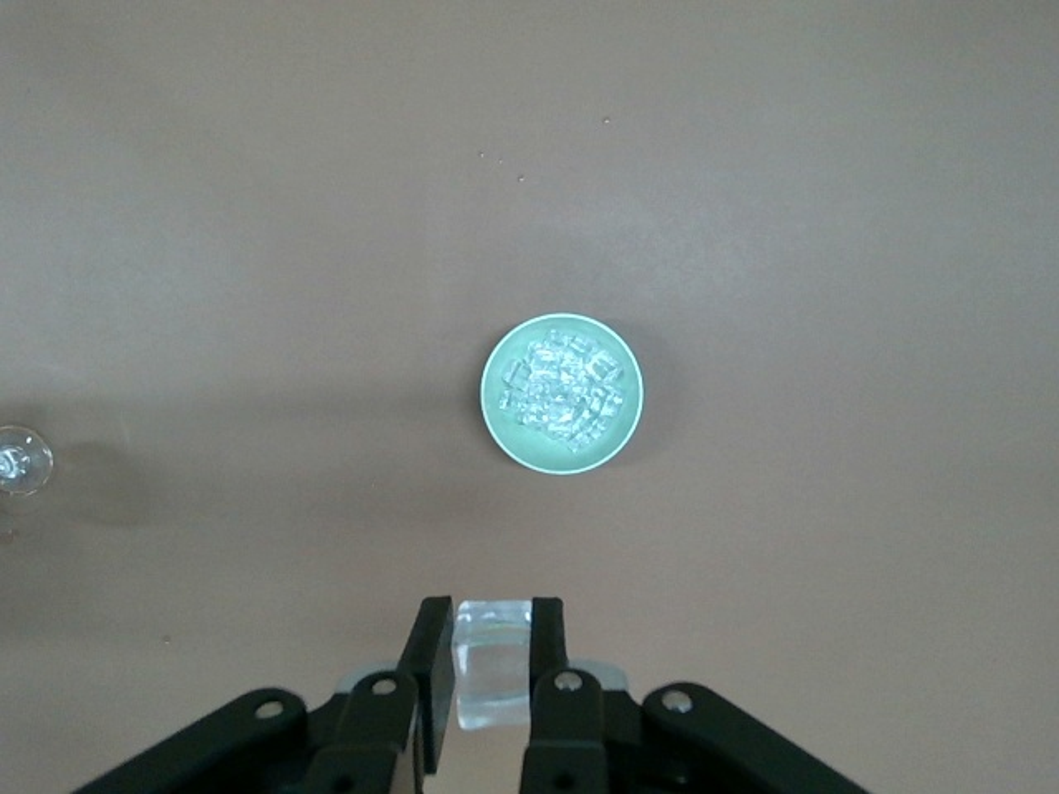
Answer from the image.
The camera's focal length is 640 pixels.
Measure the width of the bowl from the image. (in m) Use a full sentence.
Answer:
The width across the bowl works out to 0.137 m.
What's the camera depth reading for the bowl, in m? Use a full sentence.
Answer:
Measured from the camera, the bowl is 0.562 m away.
